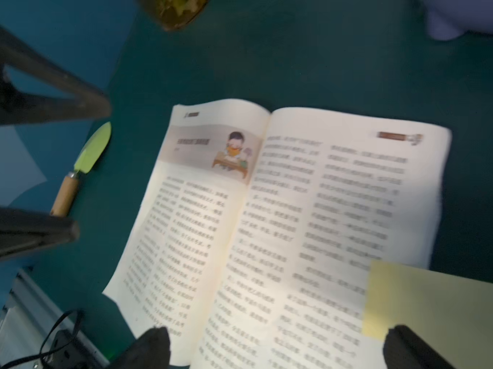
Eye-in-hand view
Sorting the exposed inner page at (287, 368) and the yellow sticky note by pixel x in ascending order, which comes first, the yellow sticky note or the exposed inner page? Answer: The exposed inner page.
The arm must reach the yellow sticky note, starting from the exposed inner page; which direction across the image is that, right or left? Answer: Right.
Sorting by position in the frame with the highest in the image listed first, which of the exposed inner page or the yellow sticky note comes first? Answer: The yellow sticky note.
